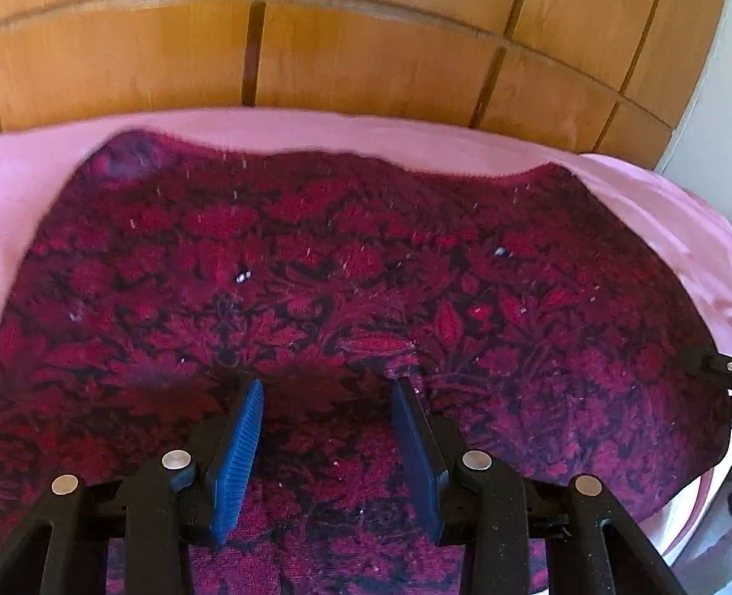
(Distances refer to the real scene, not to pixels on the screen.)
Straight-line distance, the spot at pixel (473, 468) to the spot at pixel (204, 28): 46.2 cm.
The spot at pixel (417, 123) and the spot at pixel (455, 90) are 8.0 cm apart.
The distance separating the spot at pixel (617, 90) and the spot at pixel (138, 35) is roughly 84.5 cm.
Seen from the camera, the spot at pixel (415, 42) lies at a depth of 42.1 cm.
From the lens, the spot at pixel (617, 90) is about 59.1 cm away.
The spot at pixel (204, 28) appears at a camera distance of 32.3 cm.
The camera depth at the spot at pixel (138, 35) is 29.5 cm.
